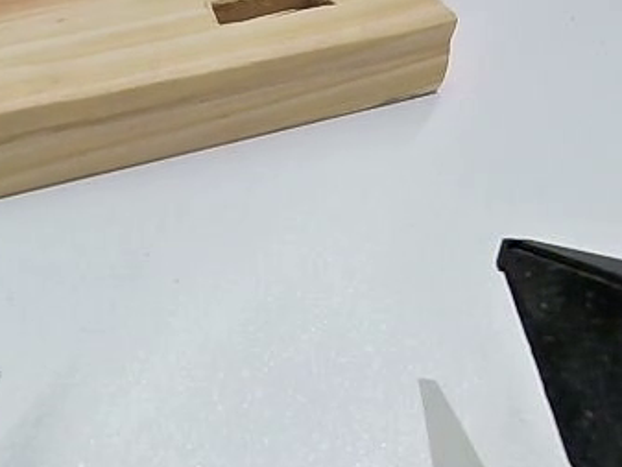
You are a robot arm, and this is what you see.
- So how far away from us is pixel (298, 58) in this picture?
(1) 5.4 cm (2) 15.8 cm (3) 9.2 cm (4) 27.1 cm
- (2) 15.8 cm
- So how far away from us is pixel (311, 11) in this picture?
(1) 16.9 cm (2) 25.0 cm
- (1) 16.9 cm
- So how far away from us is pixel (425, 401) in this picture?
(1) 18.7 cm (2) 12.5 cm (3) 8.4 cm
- (2) 12.5 cm
